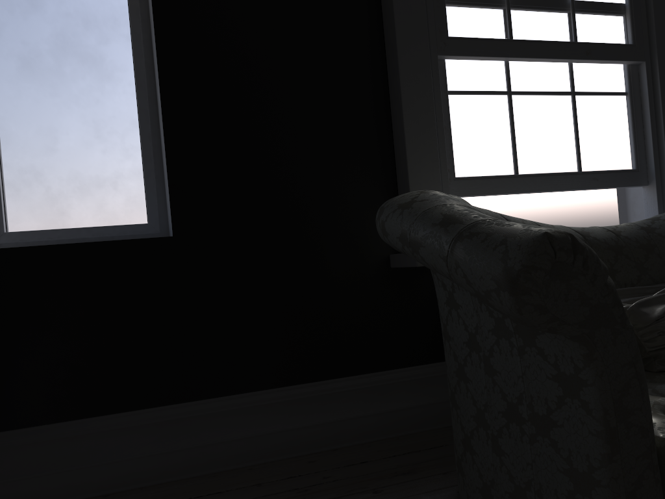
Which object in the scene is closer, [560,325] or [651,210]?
[560,325]

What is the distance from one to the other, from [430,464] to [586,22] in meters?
2.57

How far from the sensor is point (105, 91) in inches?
112

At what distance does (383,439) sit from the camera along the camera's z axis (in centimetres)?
286

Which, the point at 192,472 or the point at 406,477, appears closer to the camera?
the point at 406,477

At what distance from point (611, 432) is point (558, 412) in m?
0.15

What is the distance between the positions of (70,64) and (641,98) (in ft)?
10.4

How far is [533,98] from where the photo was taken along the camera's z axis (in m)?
3.20

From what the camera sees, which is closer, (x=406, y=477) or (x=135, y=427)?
(x=406, y=477)

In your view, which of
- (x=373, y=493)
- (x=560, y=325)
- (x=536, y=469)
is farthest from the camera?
(x=373, y=493)

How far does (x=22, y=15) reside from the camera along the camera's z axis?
2.75m

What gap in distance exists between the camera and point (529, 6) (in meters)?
3.14

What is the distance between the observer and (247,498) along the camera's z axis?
228cm

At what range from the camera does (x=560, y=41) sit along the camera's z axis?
318 cm

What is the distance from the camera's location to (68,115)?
2.80 meters

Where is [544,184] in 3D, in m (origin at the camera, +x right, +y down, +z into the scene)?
(1.17, -0.42, 3.18)

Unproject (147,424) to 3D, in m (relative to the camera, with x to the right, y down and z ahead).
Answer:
(-0.82, 0.72, 2.53)

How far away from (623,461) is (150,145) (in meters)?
2.45

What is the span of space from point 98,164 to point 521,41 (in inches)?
90.4

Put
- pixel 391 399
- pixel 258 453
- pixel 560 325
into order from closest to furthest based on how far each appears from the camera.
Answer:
pixel 560 325 → pixel 258 453 → pixel 391 399

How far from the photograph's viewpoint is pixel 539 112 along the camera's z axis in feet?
10.5

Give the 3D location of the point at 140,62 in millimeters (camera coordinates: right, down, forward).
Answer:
(-956, -987, 2868)

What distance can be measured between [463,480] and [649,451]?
0.80 metres
